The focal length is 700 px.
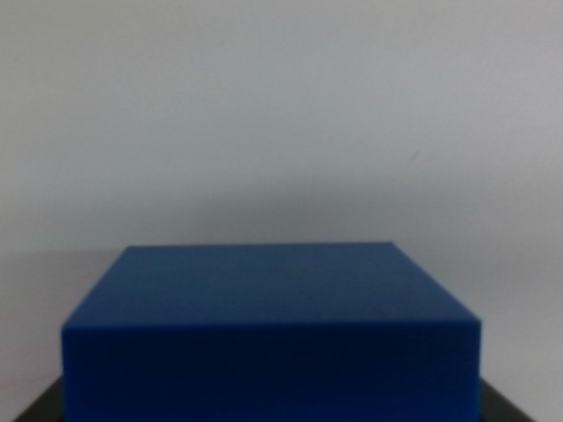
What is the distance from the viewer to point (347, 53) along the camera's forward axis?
0.159m

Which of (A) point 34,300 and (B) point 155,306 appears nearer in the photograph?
(B) point 155,306

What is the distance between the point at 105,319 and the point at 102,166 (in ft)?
0.245

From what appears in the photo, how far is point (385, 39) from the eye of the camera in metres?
0.159

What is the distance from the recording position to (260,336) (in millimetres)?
90

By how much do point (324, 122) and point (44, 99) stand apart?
0.064 m

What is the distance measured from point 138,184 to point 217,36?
38mm

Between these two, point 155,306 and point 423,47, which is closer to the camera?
point 155,306

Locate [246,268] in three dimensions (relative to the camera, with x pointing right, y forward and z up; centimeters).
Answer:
(-0.6, 12.4, -1.0)

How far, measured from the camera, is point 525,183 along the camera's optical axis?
0.165 metres

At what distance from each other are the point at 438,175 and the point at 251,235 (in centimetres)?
4.5

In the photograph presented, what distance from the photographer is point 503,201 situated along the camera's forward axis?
166mm

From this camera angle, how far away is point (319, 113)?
160 mm

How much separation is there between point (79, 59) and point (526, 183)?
106 millimetres

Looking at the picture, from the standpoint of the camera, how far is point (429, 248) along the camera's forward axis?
166mm

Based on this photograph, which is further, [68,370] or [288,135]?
[288,135]

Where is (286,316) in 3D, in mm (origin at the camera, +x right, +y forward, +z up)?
(1, 93, -14)

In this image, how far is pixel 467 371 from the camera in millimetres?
104

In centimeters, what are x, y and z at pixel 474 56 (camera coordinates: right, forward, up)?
(4.3, 16.0, 3.5)

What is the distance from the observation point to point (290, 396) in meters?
0.091

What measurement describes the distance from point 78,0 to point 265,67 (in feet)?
0.145
